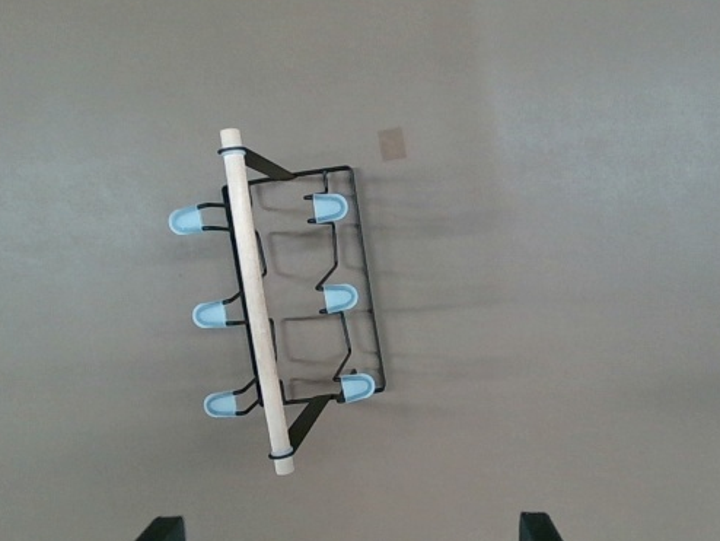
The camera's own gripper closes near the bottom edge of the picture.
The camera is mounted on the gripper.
Operator: What's the along-axis gap between the gripper tips and the holder at column 286, row 306 in cm? Round it.
Robot: 42 cm
Operator: Checking alignment with the holder at column 286, row 306: does the arm go left or right?
Robot: Left
Operator: My camera shows the holder at column 286, row 306; should I move up or down in this frame to point straight at it?
Robot: Up
